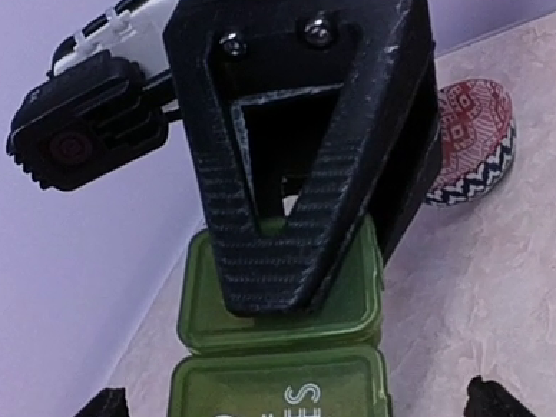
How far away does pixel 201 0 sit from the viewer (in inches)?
4.85

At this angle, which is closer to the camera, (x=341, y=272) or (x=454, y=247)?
(x=341, y=272)

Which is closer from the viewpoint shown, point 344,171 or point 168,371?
point 344,171

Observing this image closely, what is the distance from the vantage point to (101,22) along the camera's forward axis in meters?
0.157

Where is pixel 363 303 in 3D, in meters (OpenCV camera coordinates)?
(0.015, 0.017, 0.088)

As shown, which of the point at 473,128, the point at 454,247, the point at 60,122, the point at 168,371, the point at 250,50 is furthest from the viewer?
the point at 168,371

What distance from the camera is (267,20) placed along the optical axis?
113mm

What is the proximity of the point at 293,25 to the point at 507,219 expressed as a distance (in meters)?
0.287

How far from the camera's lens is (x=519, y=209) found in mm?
339

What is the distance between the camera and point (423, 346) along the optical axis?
32.6cm

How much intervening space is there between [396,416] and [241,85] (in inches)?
10.13

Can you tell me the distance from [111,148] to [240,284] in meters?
0.096

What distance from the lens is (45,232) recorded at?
24.86 inches

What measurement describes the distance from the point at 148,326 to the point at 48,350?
0.142 m

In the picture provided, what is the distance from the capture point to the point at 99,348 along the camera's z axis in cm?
65.6

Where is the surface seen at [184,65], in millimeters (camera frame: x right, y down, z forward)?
(-23, -34, 118)

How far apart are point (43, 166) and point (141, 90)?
0.149 ft

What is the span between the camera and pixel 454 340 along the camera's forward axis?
31.0 cm

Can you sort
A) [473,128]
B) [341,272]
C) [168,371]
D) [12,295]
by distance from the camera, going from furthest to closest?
[12,295] > [168,371] > [473,128] > [341,272]

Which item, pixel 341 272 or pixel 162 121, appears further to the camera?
pixel 162 121

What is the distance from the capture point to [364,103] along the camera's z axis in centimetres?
9.9

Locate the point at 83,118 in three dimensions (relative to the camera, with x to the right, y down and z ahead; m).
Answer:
(-0.063, -0.028, 0.154)

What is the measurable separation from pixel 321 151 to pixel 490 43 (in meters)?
0.494
